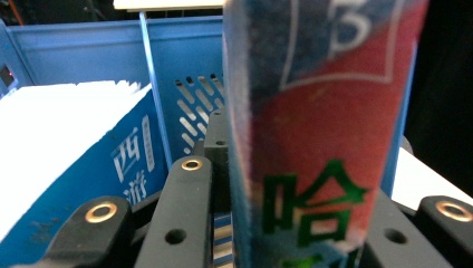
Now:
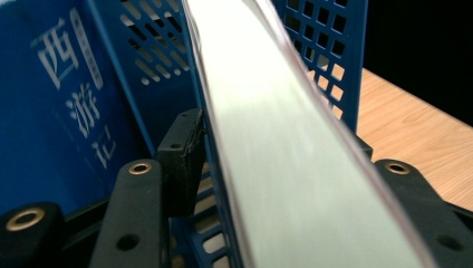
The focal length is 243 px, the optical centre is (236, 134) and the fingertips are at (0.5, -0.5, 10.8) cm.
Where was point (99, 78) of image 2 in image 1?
[152, 163]
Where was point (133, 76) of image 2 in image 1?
[178, 148]
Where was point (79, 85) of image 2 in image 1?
[136, 173]
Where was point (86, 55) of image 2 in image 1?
[146, 147]
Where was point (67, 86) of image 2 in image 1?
[128, 177]
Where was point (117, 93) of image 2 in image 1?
[163, 171]
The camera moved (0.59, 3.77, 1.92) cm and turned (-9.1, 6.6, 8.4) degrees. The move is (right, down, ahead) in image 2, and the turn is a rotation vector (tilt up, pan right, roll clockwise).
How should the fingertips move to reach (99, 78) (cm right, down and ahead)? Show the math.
Match in image 1: (152, 163)
Lens distortion: small
With the camera's turn undone = (152, 163) rotated by (9.1, -6.6, -8.4) degrees = (123, 139)
Shift in y = 139 - 78 = 61 px
Pixels from centre = 139 - 134 = 5 px
Depth = (focal length * move down - pixels from centre * move ahead) / shift = (243 * 3.77 - 5 * 1.92) / 61 = (916.11 - 9.6) / 61 = 906.51 / 61 = 14.9 cm
Right of the camera = (x - centre x) * depth / focal length = (99 - 236) * 14.9 / 243 = -8.4 cm
Down from the camera = (y - centre y) * depth / focal length = (78 - 134) * 14.9 / 243 = -3.4 cm
Offset = (right, down, depth) - fingertips = (-8.4, -3.4, 14.9) - (0.5, -0.5, 10.8) = (-8.9, -2.9, 4.1) cm
Between the fingers? no
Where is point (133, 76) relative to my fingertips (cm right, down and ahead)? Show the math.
Match in image 1: (178, 148)
Lens distortion: small
With the camera's turn undone = (178, 148) rotated by (9.1, -6.6, -8.4) degrees = (147, 120)
Shift in y = 120 - 76 = 44 px
Pixels from centre = 120 - 134 = -14 px
Depth = (focal length * move down - pixels from centre * move ahead) / shift = (243 * 3.77 - (-14) * 1.92) / 44 = (916.11 - (-26.88)) / 44 = 942.99 / 44 = 21.4 cm
Right of the camera = (x - centre x) * depth / focal length = (133 - 236) * 21.4 / 243 = -9.1 cm
Down from the camera = (y - centre y) * depth / focal length = (76 - 134) * 21.4 / 243 = -5.1 cm
Offset = (right, down, depth) - fingertips = (-9.1, -5.1, 21.4) - (0.5, -0.5, 10.8) = (-9.6, -4.6, 10.6) cm
Between the fingers? no
